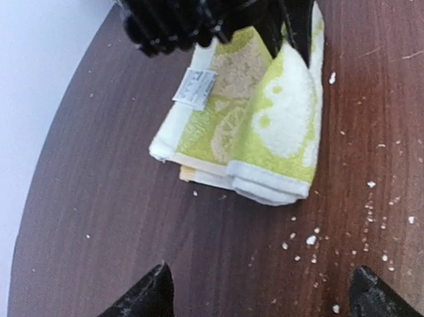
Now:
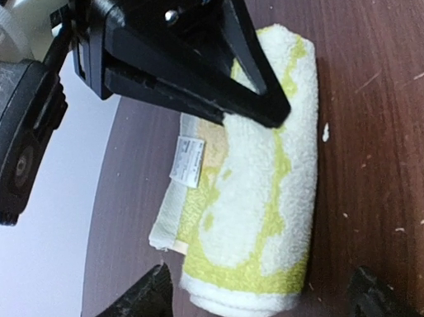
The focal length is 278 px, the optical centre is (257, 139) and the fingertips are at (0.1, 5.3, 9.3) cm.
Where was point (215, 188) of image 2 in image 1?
[267, 99]
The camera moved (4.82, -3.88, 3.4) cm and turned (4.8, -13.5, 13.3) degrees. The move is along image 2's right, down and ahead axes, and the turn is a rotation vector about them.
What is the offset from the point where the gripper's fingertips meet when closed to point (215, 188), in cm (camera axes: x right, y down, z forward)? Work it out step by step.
Same point in image 1: (267, 99)
Lens distortion: small
Corrected for the turn = (267, 99) rotated by (-4.8, 13.5, -13.3) degrees = (326, 113)
Parallax in x = 326 − 215 = 111 px
Pixels from centre = 326 − 257 = 69 px
Depth = (focal length × move right − pixels from centre × move ahead) / parallax = (278 × 4.82 − 69 × 3.4) / 111 = (1339.96 − 234.6) / 111 = 1105.36 / 111 = 10.0 cm
Right of the camera = (x − centre x) × depth / focal length = (215 − 257) × 10.0 / 278 = -1.5 cm
Down from the camera = (y − centre y) × depth / focal length = (188 − 139) × 10.0 / 278 = 1.8 cm
From the fingertips = (right, down, depth) − fingertips = (-1.5, 1.8, 10.0) − (0.1, 5.3, 9.3) = (-1.6, -3.5, 0.7) cm
Would the fingertips close on that exact spot? no
